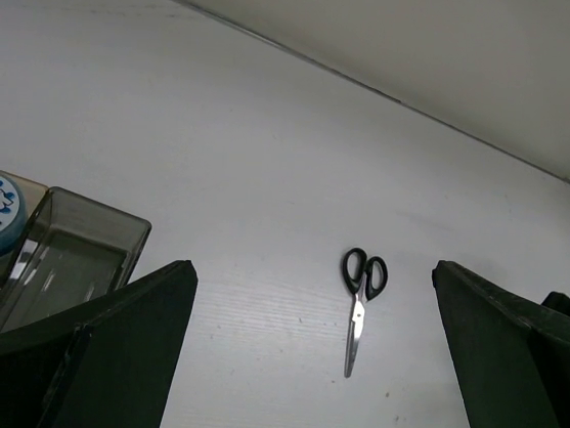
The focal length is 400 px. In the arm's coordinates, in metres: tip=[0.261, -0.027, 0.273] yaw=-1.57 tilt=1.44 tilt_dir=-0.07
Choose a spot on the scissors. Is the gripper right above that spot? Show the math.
Scissors: at (360, 286)
Where the gripper would land: (180, 380)
Error right in the picture ≈ 0.193 m
Error up in the picture ≈ 0.124 m
Picture right, in the arm's axes = (cos(yaw), sin(yaw)) = (cos(-1.57), sin(-1.57)) = (0.001, -1.000)
Picture up, in the arm's axes = (-sin(yaw), cos(yaw)) = (1.000, 0.001)
Move = error right × picture right + error up × picture up = 0.193 × (0.001, -1.000) + 0.124 × (1.000, 0.001) = (0.124, -0.193) m
Target = tip + move = (0.261, -0.027) + (0.124, -0.193) = (0.385, -0.220) m
Length of the move = √(0.124² + (-0.193)²) = 0.229 m
Lined up (within 0.02 m)? 0.229 ≥ 0.02, so no
